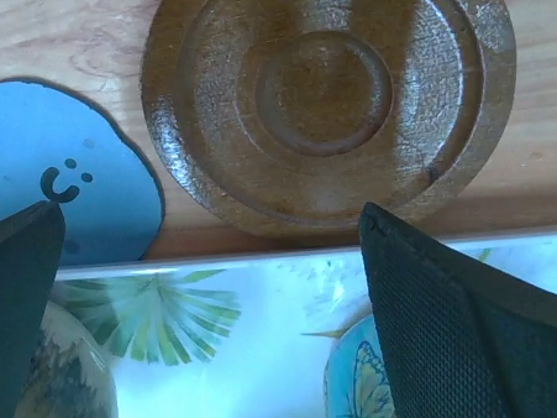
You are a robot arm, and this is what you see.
Operator: Which side, left or right, should the arm veer to deliberately nudge the grey-blue coaster at pixel (36, 147)? Answer in JSON.
Robot: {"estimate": "left"}
Operator: Which way should the grey-blue coaster at pixel (36, 147) slide to get farther from the centre of the photo, right or left? Answer in JSON.
Robot: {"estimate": "left"}
